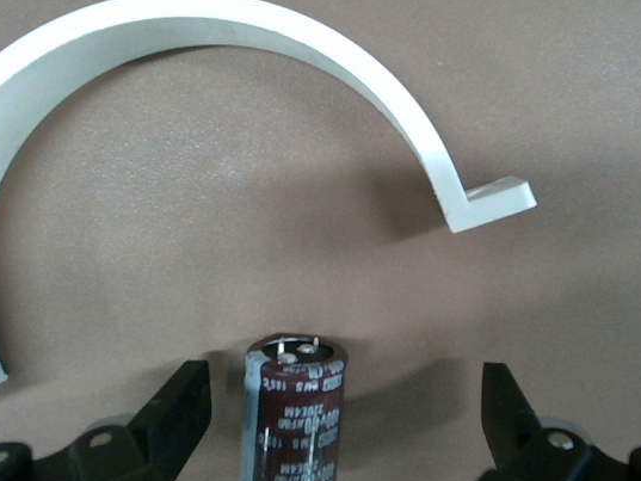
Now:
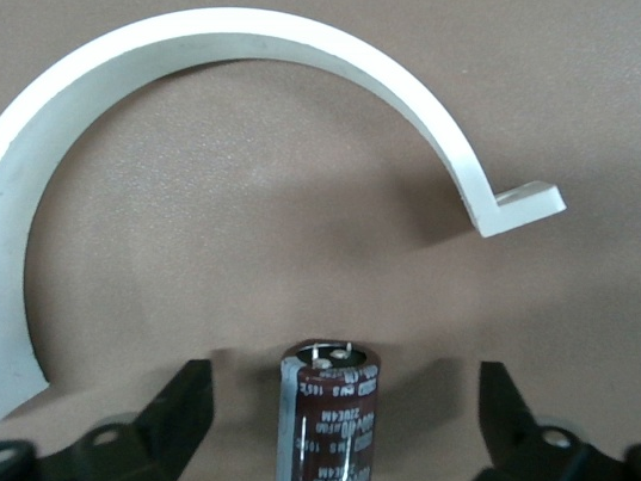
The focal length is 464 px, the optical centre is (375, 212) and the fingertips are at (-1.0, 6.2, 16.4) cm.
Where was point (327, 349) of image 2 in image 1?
[294, 343]
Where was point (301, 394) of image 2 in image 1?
[264, 389]
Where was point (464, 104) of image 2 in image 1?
[439, 97]
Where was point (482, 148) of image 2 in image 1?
[456, 142]
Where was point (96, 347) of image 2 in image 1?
[57, 339]
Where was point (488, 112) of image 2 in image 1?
[463, 106]
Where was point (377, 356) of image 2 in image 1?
[345, 351]
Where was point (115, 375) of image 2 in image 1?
[77, 367]
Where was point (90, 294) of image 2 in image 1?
[51, 284]
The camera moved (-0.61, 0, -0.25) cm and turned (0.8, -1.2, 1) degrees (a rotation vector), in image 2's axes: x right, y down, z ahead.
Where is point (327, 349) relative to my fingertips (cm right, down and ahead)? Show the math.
Match in image 1: (294, 343)
Lens distortion: small
Corrected for the turn = (294, 343) rotated by (-0.8, 1.2, -1) degrees = (306, 351)
Parallax in x = 306 - 327 = -21 px
Pixels from centre = 306 - 375 = -69 px
Depth = (focal length * move right - pixels from centre * move ahead) / parallax = (464 * (-0.61) - (-69) * (-0.25)) / (-21) = (-283.04 - 17.25) / (-21) = -300.29 / (-21) = 14.3 cm
Right of the camera = (x - centre x) * depth / focal length = (327 - 375) * 14.3 / 464 = -1.5 cm
Down from the camera = (y - centre y) * depth / focal length = (349 - 212) * 14.3 / 464 = 4.2 cm
From the fingertips = (right, down, depth) - fingertips = (-1.5, 4.2, 14.3) - (-1.0, 6.2, 16.4) = (-0.5, -2.0, -2.1) cm
Between the fingers? no
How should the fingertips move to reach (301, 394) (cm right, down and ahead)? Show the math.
Match in image 1: (264, 389)
Lens distortion: small
Corrected for the turn = (264, 389) rotated by (-0.8, 1.2, -1) degrees = (277, 397)
Parallax in x = 277 - 301 = -24 px
Pixels from centre = 277 - 375 = -98 px
Depth = (focal length * move right - pixels from centre * move ahead) / parallax = (464 * (-0.61) - (-98) * (-0.25)) / (-24) = (-283.04 - 24.5) / (-24) = -307.54 / (-24) = 12.8 cm
Right of the camera = (x - centre x) * depth / focal length = (301 - 375) * 12.8 / 464 = -2.0 cm
Down from the camera = (y - centre y) * depth / focal length = (394 - 212) * 12.8 / 464 = 5.0 cm
From the fingertips = (right, down, depth) - fingertips = (-2.0, 5.0, 12.8) - (-1.0, 6.2, 16.4) = (-1.0, -1.2, -3.6) cm
Between the fingers? maybe
